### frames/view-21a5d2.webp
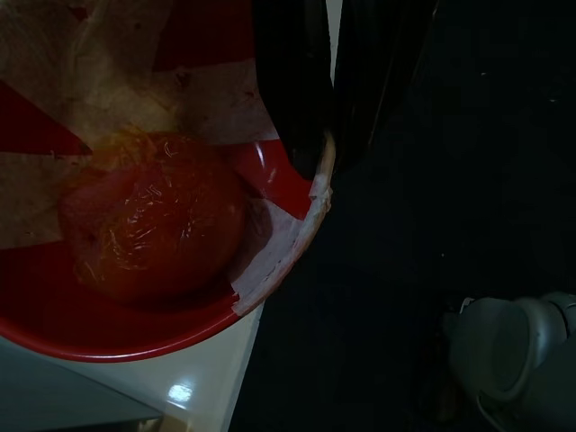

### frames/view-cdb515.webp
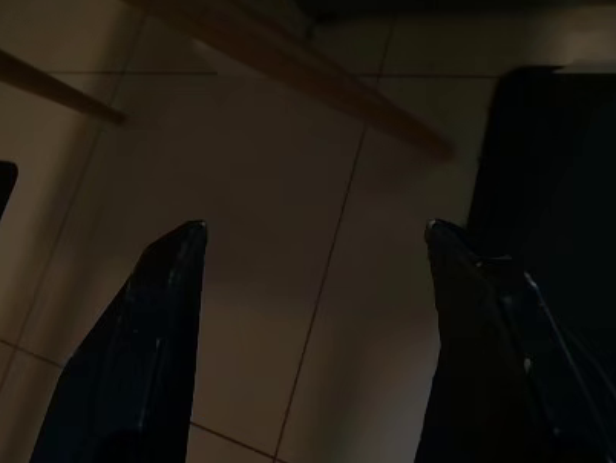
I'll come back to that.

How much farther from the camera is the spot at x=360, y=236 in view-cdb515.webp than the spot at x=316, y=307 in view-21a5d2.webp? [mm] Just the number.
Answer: 272
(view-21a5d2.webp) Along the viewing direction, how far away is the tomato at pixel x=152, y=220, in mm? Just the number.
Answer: 122
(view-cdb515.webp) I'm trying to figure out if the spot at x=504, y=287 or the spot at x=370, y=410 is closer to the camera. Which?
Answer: spot at x=504, y=287
